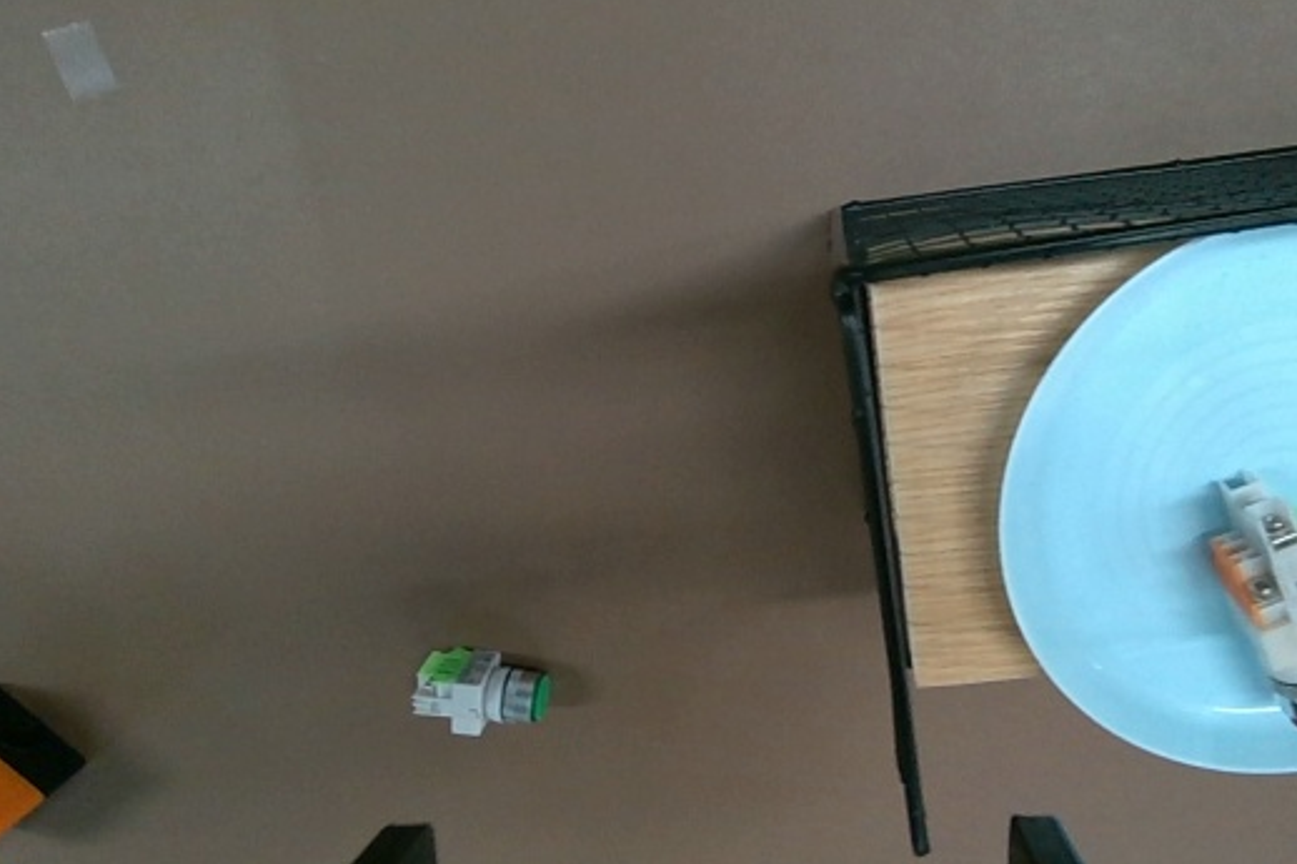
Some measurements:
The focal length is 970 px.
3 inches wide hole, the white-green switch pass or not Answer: yep
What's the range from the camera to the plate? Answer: roughly 12.7 inches
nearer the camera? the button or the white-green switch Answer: the button
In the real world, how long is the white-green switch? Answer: roughly 2.7 inches
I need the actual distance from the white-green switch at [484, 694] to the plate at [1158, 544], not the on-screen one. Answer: roughly 13.6 inches
